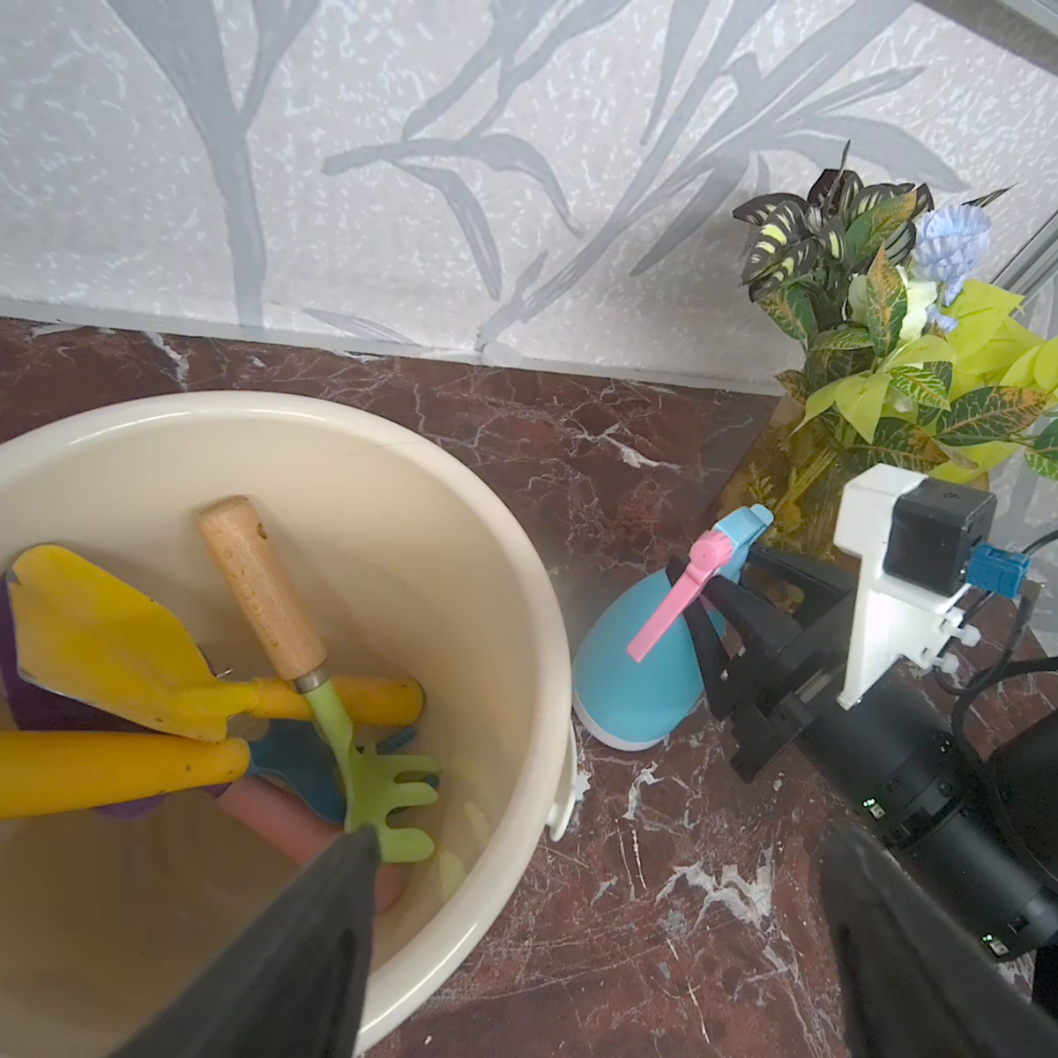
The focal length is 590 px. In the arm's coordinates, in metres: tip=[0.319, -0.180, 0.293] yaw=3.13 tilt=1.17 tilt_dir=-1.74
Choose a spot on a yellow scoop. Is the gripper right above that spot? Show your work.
Yellow scoop: pixel (103, 632)
Where the gripper would land: (470, 937)
Error right in the image ≈ -0.141 m
Error up in the image ≈ 0.089 m
Image right, in the arm's axes = (cos(yaw), sin(yaw)) = (cos(3.13), sin(3.13)) = (-1.000, 0.012)
Image up, in the arm's axes = (-sin(yaw), cos(yaw)) = (-0.012, -1.000)
Move = error right × image right + error up × image up = -0.141 × (-1.000, 0.012) + 0.089 × (-0.012, -1.000) = (0.140, -0.091) m
Goal = tip + move = (0.319, -0.180) + (0.140, -0.091) = (0.459, -0.271) m
Distance to move = √(0.140² + (-0.091)²) = 0.167 m
Lined up (within 0.02 m)? 0.167 ≥ 0.02, so no
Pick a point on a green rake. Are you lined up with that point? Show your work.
Green rake: pixel (385, 778)
Where the gripper would land: (470, 937)
Error right in the image ≈ -0.028 m
Error up in the image ≈ 0.081 m
Image right, in the arm's axes = (cos(yaw), sin(yaw)) = (cos(3.13), sin(3.13)) = (-1.000, 0.012)
Image up, in the arm's axes = (-sin(yaw), cos(yaw)) = (-0.012, -1.000)
Move = error right × image right + error up × image up = -0.028 × (-1.000, 0.012) + 0.081 × (-0.012, -1.000) = (0.027, -0.081) m
Goal = tip + move = (0.319, -0.180) + (0.027, -0.081) = (0.346, -0.261) m
Distance to move = √(0.027² + (-0.081)²) = 0.085 m
Lined up (within 0.02 m)? 0.085 ≥ 0.02, so no
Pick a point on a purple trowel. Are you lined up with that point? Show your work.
Purple trowel: pixel (6, 623)
Where the gripper would land: (470, 937)
Error right in the image ≈ -0.160 m
Error up in the image ≈ 0.078 m
Image right, in the arm's axes = (cos(yaw), sin(yaw)) = (cos(3.13), sin(3.13)) = (-1.000, 0.012)
Image up, in the arm's axes = (-sin(yaw), cos(yaw)) = (-0.012, -1.000)
Move = error right × image right + error up × image up = -0.160 × (-1.000, 0.012) + 0.078 × (-0.012, -1.000) = (0.159, -0.080) m
Goal = tip + move = (0.319, -0.180) + (0.159, -0.080) = (0.478, -0.260) m
Distance to move = √(0.159² + (-0.080)²) = 0.178 m
Lined up (within 0.02 m)? 0.178 ≥ 0.02, so no
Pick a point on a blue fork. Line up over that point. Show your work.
Blue fork: pixel (293, 760)
Where the gripper would land: (470, 937)
Error right in the image ≈ -0.072 m
Error up in the image ≈ 0.075 m
Image right, in the arm's axes = (cos(yaw), sin(yaw)) = (cos(3.13), sin(3.13)) = (-1.000, 0.012)
Image up, in the arm's axes = (-sin(yaw), cos(yaw)) = (-0.012, -1.000)
Move = error right × image right + error up × image up = -0.072 × (-1.000, 0.012) + 0.075 × (-0.012, -1.000) = (0.071, -0.076) m
Goal = tip + move = (0.319, -0.180) + (0.071, -0.076) = (0.390, -0.256) m
Distance to move = √(0.071² + (-0.076)²) = 0.104 m
Lined up already (within 0.02 m)? 0.104 ≥ 0.02, so no
